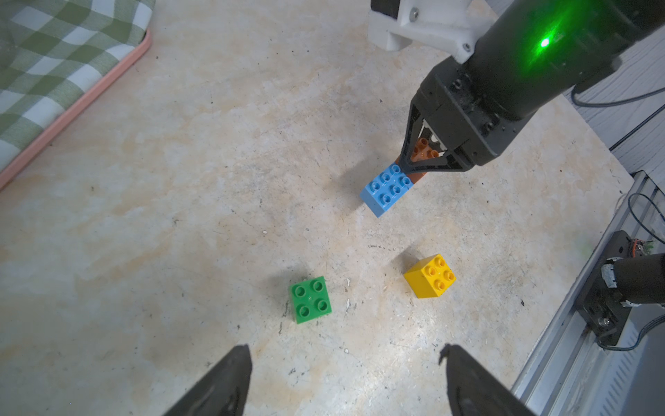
Question: Is the gripper pointing at the green brick at (310, 299) tightly enough, meaning within 2 inches?
A: No
B: Yes
Answer: A

Question: Which is closer to the gripper's fingertips, the glossy yellow brick at (430, 278) or the pink tray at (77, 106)?
A: the pink tray
B: the glossy yellow brick
Answer: B

Question: How far ahead, along the approach direction, is the green brick at (310, 299) from the gripper fingers?
A: 5.7 inches
B: 3.5 inches
Answer: B

